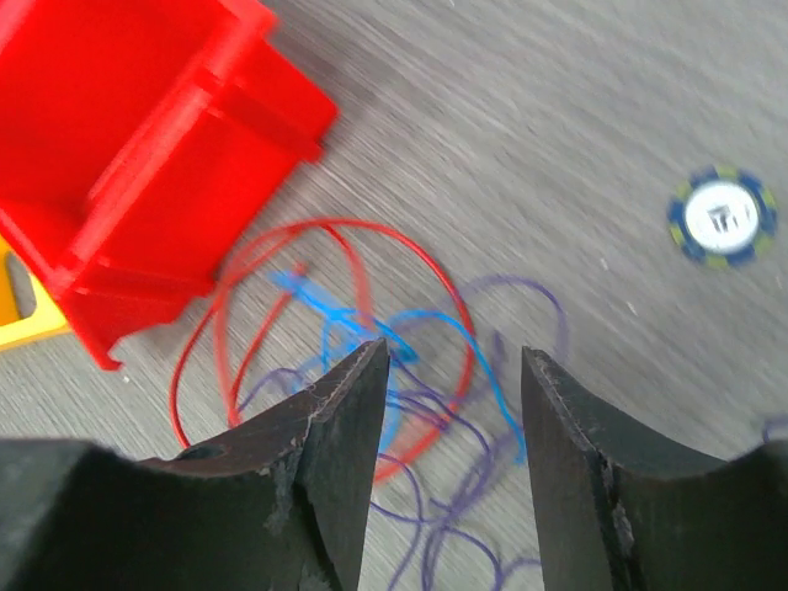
Is the blue-rimmed poker chip small enough across to fit a 0.8 inches opening? Write 1 for yes and 0 for no.
Answer: 0
